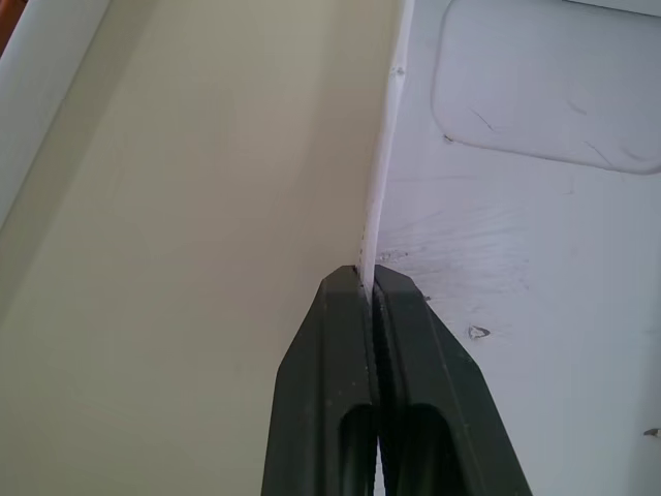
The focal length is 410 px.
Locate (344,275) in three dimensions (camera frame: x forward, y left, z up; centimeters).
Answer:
(8.5, -0.4, -0.6)

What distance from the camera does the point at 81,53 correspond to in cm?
11.7

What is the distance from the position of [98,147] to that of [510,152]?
118mm

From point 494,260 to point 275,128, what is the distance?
2.83 inches

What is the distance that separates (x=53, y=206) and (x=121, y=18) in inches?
2.28

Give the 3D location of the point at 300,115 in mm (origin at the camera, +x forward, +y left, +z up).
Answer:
(116, 7, 38)

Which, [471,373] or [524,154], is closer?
[471,373]

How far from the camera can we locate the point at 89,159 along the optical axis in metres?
0.11

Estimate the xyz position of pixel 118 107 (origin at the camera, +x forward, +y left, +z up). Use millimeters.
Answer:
(116, 59, 40)

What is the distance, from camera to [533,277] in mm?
113

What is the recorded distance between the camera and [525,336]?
11.1 cm

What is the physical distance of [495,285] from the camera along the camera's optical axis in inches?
4.42

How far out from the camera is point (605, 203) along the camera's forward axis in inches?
4.62

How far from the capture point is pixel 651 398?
0.11 metres

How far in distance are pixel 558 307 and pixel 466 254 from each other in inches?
1.18

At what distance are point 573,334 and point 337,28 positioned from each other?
11.0 centimetres

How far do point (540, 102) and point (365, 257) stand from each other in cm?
7.6

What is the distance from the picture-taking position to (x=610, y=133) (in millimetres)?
119

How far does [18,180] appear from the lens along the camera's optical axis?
0.367ft

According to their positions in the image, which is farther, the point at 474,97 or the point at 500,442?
the point at 474,97

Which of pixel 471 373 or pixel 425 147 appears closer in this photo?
pixel 471 373
